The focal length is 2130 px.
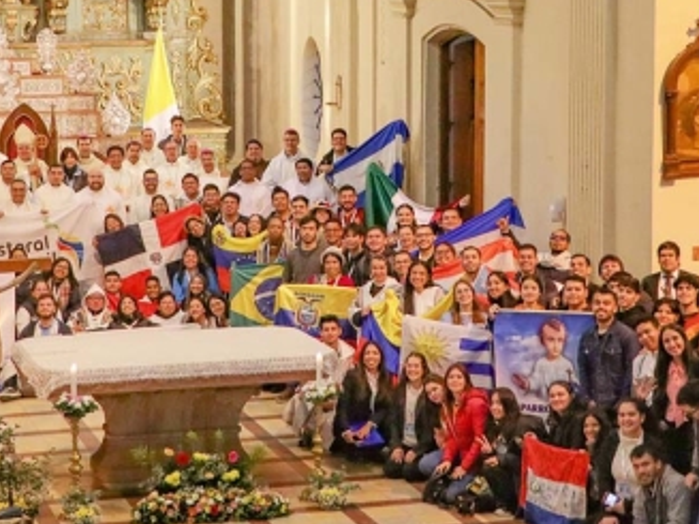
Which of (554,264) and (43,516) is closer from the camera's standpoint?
(43,516)

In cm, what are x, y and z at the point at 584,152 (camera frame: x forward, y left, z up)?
(1803, -198, 92)

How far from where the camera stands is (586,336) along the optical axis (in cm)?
1456

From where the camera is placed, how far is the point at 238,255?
19.0m

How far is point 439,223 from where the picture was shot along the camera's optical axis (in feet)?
64.0

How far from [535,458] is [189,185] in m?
6.97

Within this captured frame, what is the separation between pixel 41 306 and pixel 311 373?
340cm

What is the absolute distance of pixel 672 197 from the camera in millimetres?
17326

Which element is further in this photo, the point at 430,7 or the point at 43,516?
the point at 430,7

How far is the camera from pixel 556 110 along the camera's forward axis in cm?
1890

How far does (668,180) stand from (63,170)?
6389 millimetres

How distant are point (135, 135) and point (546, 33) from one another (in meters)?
10.0

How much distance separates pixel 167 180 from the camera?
21733 millimetres

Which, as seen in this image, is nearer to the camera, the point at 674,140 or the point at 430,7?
the point at 674,140

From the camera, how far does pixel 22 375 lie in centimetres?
1624

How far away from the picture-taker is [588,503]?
13461mm

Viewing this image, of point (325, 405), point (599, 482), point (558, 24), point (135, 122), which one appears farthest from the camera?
point (135, 122)

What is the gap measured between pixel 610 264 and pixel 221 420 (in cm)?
323

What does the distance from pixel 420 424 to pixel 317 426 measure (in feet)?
4.05

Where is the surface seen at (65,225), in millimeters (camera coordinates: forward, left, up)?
(19910, 2671, 341)

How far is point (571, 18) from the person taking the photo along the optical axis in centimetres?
1812

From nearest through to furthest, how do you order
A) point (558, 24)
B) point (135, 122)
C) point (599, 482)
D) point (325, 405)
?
point (599, 482) → point (325, 405) → point (558, 24) → point (135, 122)

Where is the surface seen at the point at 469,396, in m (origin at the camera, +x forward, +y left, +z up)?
(14.64, -0.82, -0.92)
